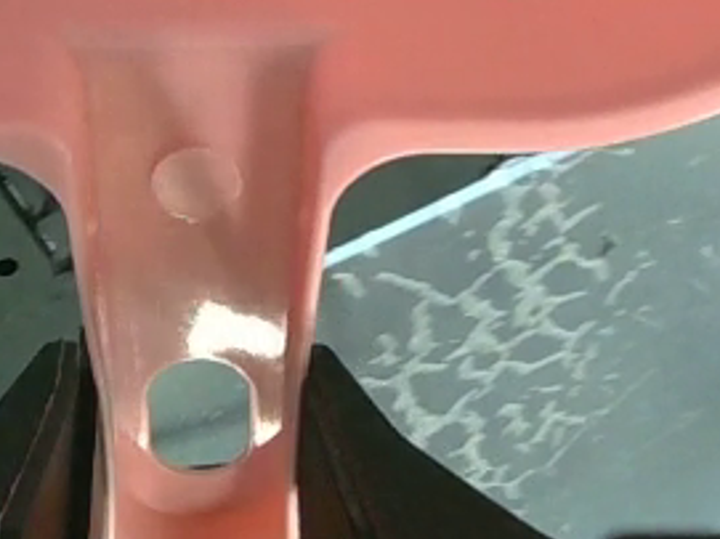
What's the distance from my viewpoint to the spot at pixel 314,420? The camera is 111 mm from the spot at pixel 314,420.
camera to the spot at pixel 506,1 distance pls Maybe 115 mm.
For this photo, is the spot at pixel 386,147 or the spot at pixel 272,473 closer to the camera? the spot at pixel 386,147
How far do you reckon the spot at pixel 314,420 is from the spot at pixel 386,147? Looks like 27 mm.
